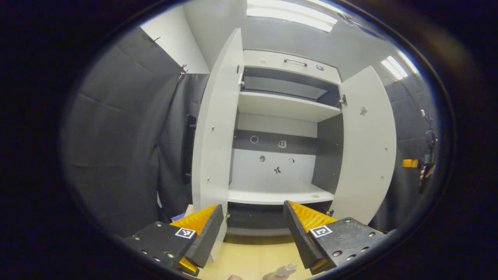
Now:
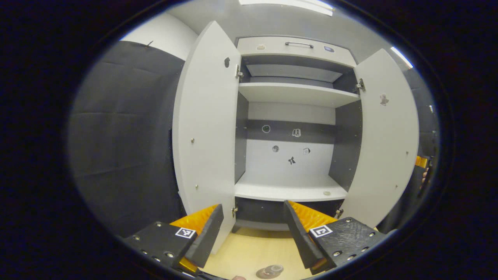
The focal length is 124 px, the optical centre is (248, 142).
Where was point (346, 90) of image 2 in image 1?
[329, 104]
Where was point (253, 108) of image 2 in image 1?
[243, 119]
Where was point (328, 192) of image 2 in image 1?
[316, 195]
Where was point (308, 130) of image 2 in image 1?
[293, 142]
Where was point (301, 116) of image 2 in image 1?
[287, 128]
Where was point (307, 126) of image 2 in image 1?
[292, 138]
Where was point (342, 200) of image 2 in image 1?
[330, 202]
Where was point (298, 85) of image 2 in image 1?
[291, 99]
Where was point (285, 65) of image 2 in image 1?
[279, 81]
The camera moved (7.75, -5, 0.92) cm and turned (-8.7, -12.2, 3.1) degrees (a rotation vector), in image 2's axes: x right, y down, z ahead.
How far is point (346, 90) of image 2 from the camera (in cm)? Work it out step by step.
Same point in image 1: (329, 104)
Lens distortion: too large to triangulate
Depth ≈ 40.5 cm
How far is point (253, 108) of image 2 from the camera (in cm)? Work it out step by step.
Same point in image 1: (243, 119)
Lens distortion: too large to triangulate
Depth ≈ 64.5 cm
